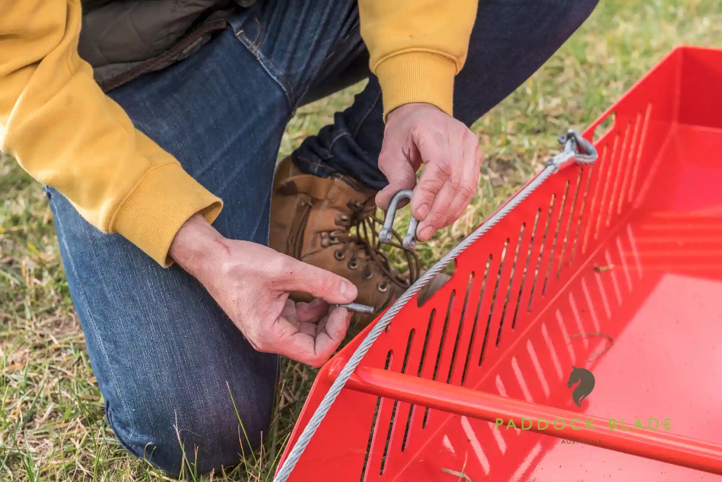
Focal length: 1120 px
- the brown leather boot located at [339, 235] width across: 11.8cm
- depth to the brown leather boot located at [339, 235]: 99.5cm
